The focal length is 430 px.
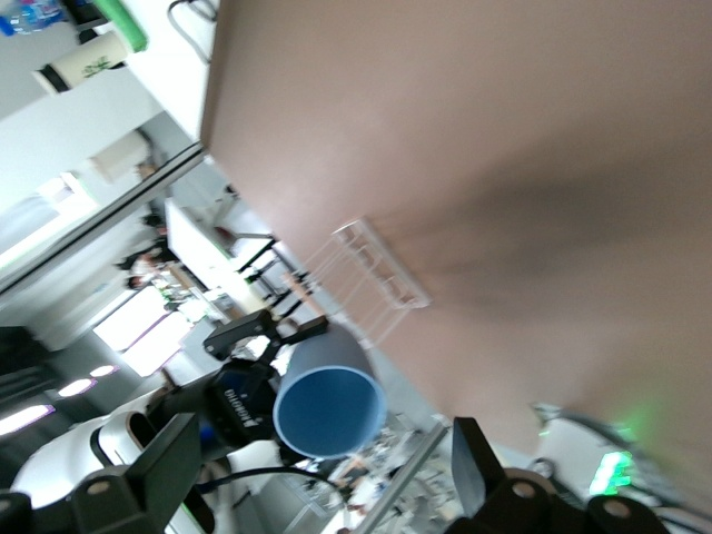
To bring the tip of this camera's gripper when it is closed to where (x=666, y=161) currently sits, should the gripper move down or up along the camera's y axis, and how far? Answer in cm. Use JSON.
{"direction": "up", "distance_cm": 15.2}

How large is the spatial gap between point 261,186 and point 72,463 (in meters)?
0.82

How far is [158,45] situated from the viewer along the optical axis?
95.1 cm

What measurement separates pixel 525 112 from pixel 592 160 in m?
0.08

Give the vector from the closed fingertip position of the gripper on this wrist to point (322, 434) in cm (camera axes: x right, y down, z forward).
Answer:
(-1.7, 6.6, 16.2)

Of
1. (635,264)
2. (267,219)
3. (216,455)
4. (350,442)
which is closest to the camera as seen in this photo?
(350,442)

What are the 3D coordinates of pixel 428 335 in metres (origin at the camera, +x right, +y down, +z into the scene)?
(0.165, 0.157, 1.018)

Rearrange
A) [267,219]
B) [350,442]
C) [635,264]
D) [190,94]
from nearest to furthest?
[350,442]
[635,264]
[190,94]
[267,219]

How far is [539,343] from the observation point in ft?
2.33

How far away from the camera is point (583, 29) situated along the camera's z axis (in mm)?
342

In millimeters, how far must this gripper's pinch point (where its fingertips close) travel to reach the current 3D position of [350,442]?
173

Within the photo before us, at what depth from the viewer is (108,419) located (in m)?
0.37

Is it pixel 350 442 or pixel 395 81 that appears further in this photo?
pixel 395 81

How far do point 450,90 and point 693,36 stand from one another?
0.741ft

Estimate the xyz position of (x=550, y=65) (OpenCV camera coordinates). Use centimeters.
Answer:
(17.0, -18.1, 38.0)

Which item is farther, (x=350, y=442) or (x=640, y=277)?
(x=640, y=277)

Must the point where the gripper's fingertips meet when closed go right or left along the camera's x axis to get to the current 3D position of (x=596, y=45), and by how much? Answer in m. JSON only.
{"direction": "right", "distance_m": 0.203}

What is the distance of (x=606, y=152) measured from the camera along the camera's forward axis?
0.40 m

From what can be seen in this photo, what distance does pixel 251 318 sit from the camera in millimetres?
399

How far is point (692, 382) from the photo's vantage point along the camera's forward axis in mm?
529

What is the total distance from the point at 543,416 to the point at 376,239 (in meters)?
0.51

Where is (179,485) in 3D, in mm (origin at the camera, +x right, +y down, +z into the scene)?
(-55, 67, 132)

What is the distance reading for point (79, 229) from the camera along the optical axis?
1088 millimetres

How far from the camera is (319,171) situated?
828 millimetres

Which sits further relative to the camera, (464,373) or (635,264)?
(464,373)

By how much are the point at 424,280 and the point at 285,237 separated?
1.774 feet

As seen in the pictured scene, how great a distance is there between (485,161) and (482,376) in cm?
60.2
